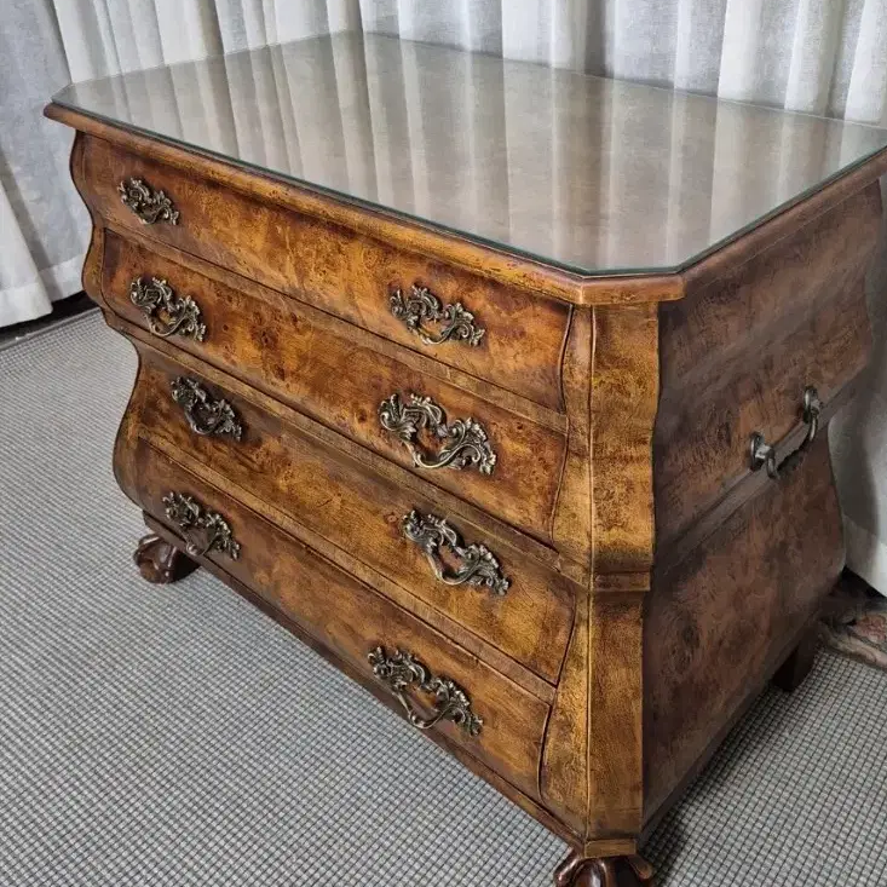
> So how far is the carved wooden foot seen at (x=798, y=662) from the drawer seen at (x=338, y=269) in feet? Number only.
2.7
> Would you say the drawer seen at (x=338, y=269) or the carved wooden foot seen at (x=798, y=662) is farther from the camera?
carved wooden foot
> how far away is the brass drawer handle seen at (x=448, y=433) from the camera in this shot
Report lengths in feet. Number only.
5.1
